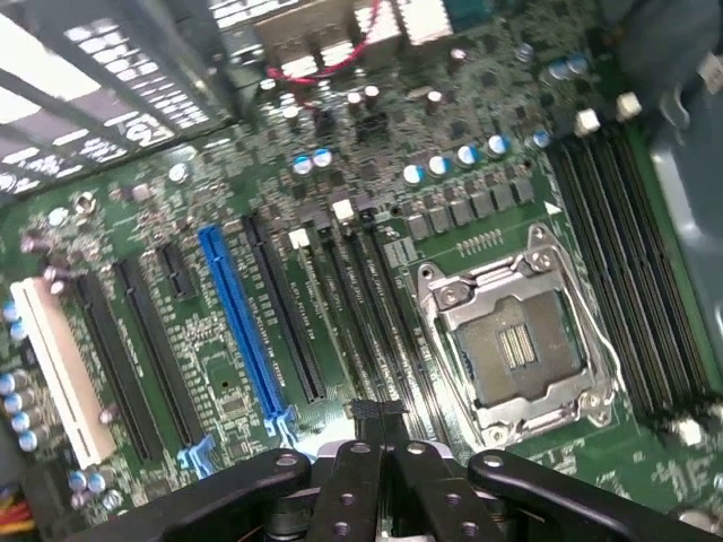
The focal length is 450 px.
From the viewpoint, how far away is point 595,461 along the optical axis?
0.216m

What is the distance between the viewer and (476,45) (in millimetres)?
209

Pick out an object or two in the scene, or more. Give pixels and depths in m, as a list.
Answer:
- green board (203, 203): 0.207 m
- open silver socket (514, 344): 0.211 m

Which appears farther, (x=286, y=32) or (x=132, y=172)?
(x=132, y=172)

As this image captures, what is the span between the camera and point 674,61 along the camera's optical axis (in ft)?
0.598

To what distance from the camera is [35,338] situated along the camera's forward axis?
192 millimetres

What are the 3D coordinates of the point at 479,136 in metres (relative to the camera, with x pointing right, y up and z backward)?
(0.056, 0.066, -0.210)

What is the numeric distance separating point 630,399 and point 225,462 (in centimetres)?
19.8

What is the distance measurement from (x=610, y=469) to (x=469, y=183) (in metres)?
0.156

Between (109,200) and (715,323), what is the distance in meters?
0.293

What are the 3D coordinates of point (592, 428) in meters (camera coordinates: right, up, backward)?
(0.113, -0.074, -0.214)

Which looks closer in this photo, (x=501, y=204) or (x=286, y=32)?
(x=286, y=32)

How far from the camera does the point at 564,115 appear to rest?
196 millimetres

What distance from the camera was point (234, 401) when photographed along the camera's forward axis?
209 mm

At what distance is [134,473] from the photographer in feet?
0.687

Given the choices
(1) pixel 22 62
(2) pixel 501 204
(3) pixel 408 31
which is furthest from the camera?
(2) pixel 501 204

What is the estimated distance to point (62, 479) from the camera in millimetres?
202

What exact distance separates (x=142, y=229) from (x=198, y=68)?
0.272 ft
